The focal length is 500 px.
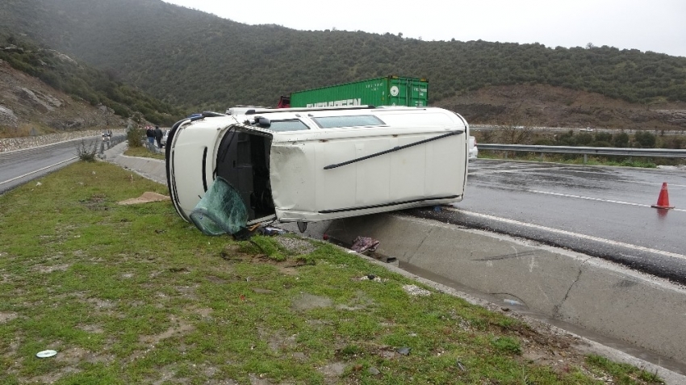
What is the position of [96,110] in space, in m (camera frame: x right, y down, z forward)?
(-30.05, -9.94, 61.38)

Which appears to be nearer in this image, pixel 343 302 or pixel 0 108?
pixel 343 302

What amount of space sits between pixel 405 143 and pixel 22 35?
8318 cm

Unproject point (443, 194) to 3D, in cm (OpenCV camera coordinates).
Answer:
(163, 4, 819)

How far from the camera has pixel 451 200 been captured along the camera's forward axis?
834 centimetres

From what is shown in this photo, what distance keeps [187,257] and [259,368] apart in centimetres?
317

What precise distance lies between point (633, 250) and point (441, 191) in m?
3.04

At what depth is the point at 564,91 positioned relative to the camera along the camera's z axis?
49500 mm

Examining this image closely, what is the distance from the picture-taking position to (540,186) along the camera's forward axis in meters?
11.7

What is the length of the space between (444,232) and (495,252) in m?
1.03

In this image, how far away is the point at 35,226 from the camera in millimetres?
8000

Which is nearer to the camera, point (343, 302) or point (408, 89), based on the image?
point (343, 302)

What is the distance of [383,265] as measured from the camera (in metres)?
6.15

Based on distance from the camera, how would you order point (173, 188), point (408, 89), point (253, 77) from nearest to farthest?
point (173, 188) < point (408, 89) < point (253, 77)

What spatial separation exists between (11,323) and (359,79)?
53629mm

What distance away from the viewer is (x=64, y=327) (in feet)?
12.9

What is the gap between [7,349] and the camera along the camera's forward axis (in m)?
3.56

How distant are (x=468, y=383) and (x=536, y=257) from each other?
2696 mm

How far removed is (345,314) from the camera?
4.38 metres

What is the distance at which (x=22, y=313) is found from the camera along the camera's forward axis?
167 inches

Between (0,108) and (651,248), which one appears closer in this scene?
(651,248)

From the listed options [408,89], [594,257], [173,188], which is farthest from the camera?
[408,89]

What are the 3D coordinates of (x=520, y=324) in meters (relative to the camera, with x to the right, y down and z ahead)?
(1.51, 1.12, 4.30)
